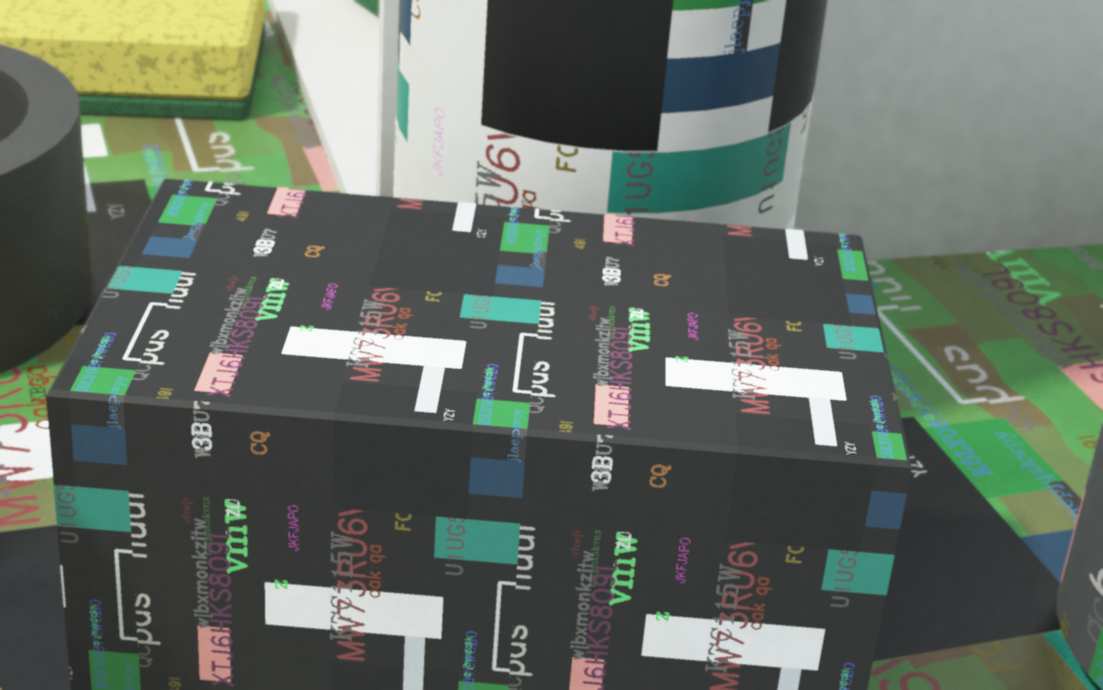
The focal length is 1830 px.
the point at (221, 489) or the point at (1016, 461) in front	The point at (221, 489).
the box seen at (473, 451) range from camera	10.5 inches.
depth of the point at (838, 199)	18.9 inches.
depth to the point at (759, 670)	11.3 inches.
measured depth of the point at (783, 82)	14.1 inches.
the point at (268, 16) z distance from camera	24.3 inches.
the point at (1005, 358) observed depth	17.7 inches.
